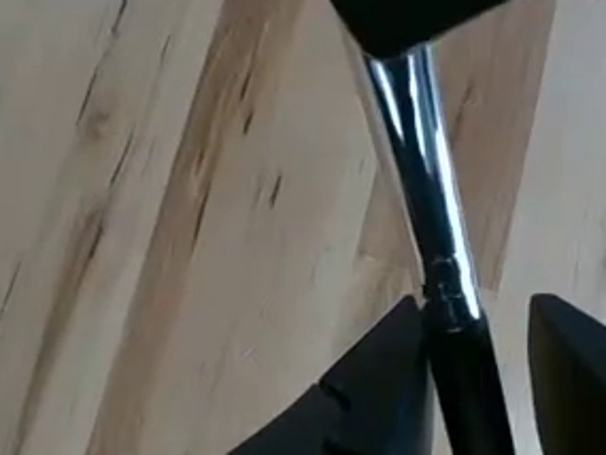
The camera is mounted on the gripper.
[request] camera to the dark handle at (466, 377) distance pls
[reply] 0.080 m.
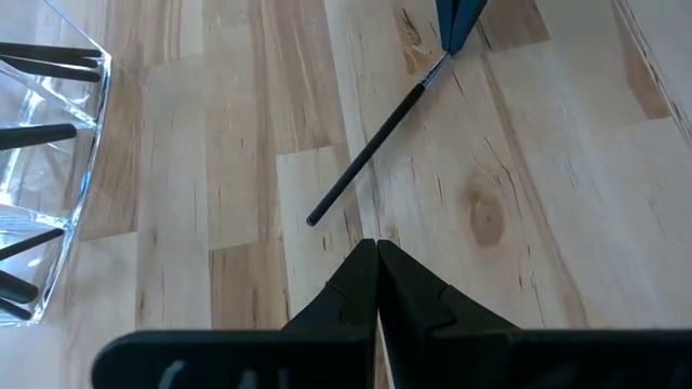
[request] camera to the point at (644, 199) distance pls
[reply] 0.177 m.
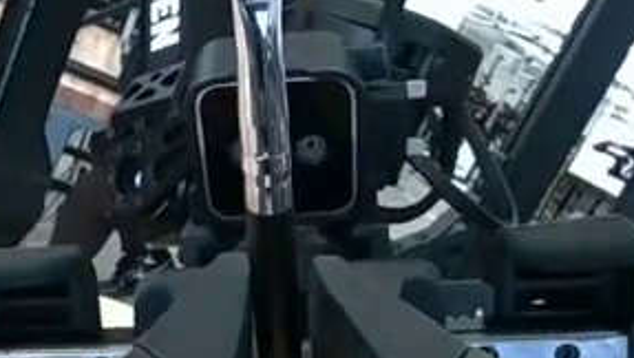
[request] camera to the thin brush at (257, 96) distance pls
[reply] 0.092 m.
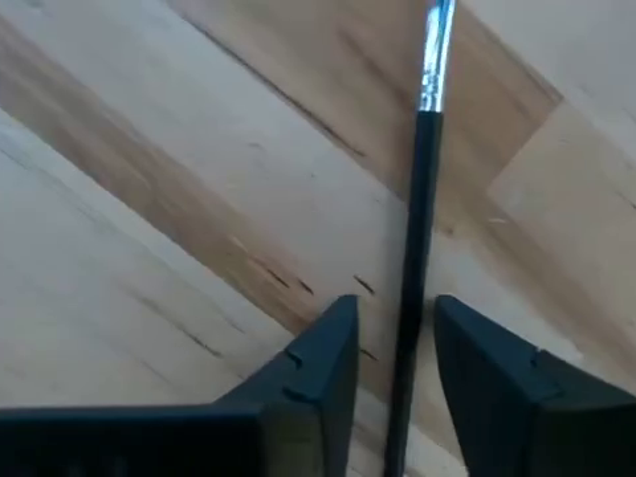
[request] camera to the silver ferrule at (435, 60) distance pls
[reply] 0.097 m.
